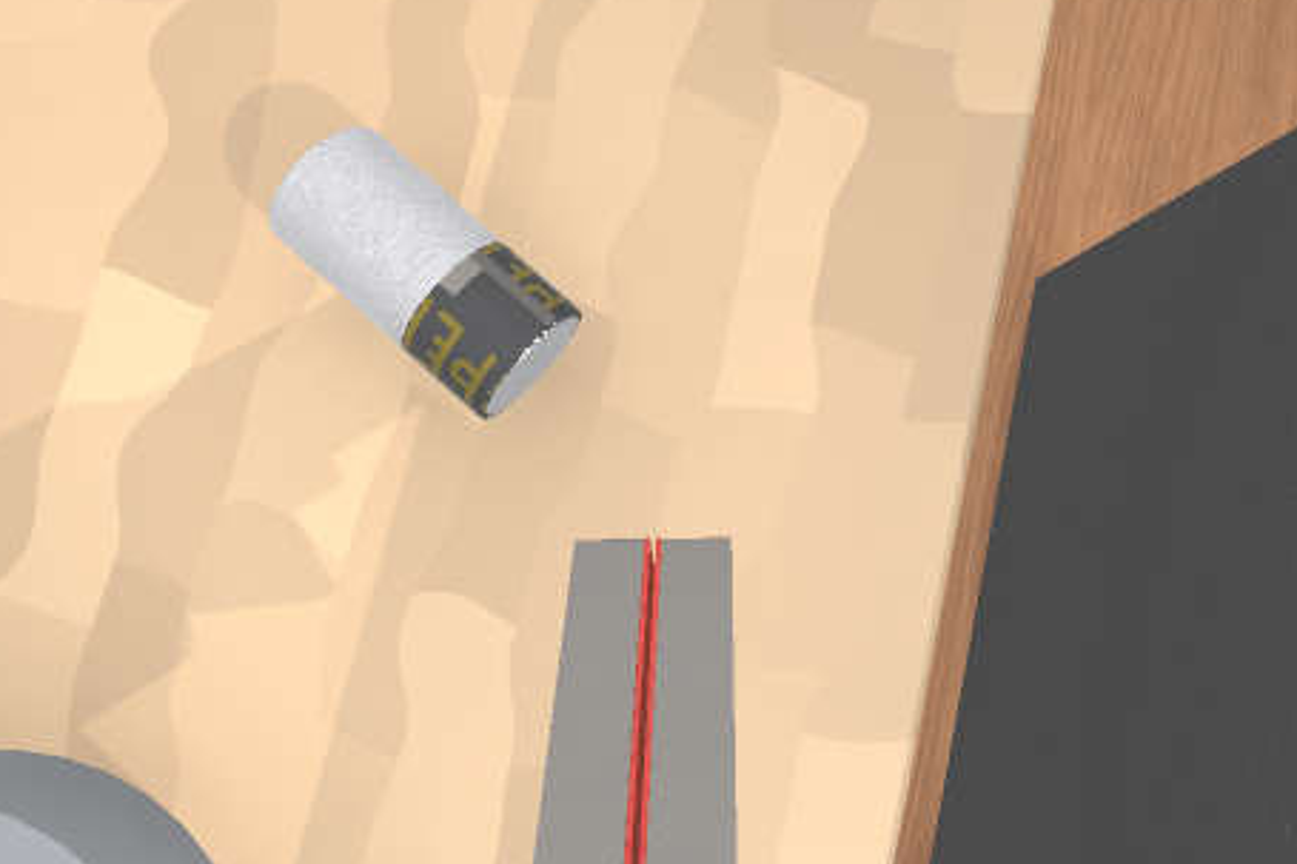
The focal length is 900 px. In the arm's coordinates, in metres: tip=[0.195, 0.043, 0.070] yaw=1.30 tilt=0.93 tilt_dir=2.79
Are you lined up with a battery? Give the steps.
Battery: pixel (423, 269)
Going straight down, the gripper lands at: (651, 547)
Offset right in the picture ≈ -0.037 m
Offset up in the picture ≈ 0.047 m
Picture right, in the arm's axes = (cos(yaw), sin(yaw)) = (cos(1.30), sin(1.30)) = (0.267, 0.964)
Picture up, in the arm's axes = (-sin(yaw), cos(yaw)) = (-0.964, 0.267)
Move = offset right × picture right + offset up × picture up = -0.037 × (0.267, 0.964) + 0.047 × (-0.964, 0.267) = (-0.055, -0.023) m
Goal = tip + move = (0.195, 0.043) + (-0.055, -0.023) = (0.140, 0.020) m
Length of the move = √((-0.055)² + (-0.023)²) = 0.060 m
Lined up (within 0.02 m)? 0.060 ≥ 0.02, so no
